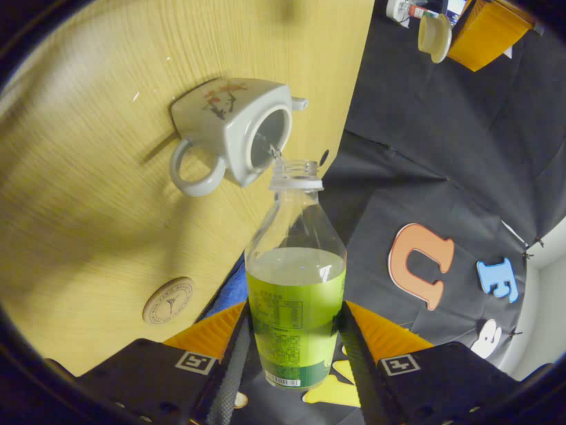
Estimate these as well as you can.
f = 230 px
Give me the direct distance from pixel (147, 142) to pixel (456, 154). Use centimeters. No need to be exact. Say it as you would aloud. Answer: Ninety-seven centimetres
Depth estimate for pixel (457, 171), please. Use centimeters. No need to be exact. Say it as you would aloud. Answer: Seventy-two centimetres
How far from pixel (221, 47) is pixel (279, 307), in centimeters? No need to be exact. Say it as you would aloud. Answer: Twenty-two centimetres
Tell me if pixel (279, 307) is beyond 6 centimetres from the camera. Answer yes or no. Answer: Yes
